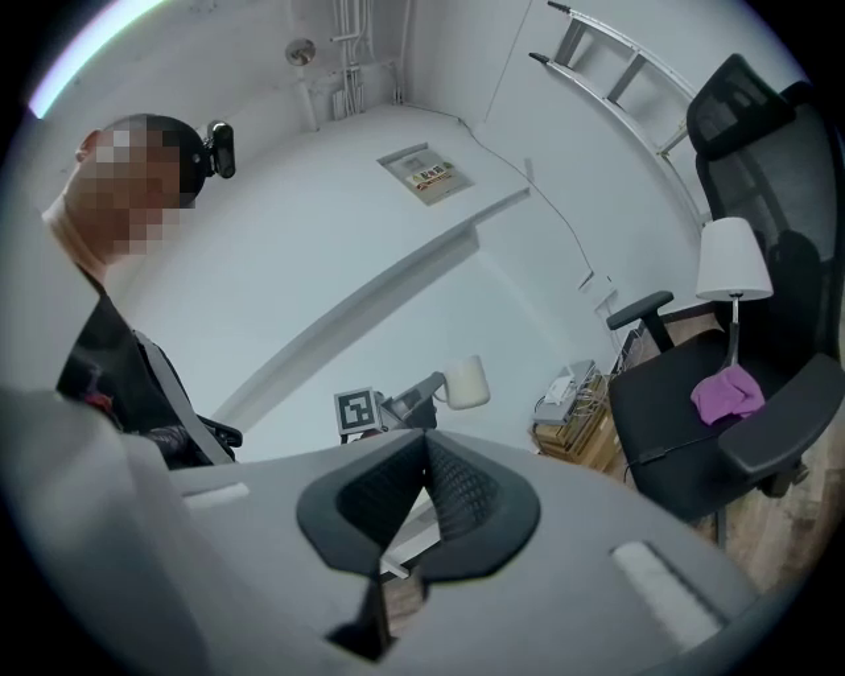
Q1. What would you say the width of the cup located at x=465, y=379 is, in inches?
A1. About 3 in

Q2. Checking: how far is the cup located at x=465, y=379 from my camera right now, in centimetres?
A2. About 35 cm

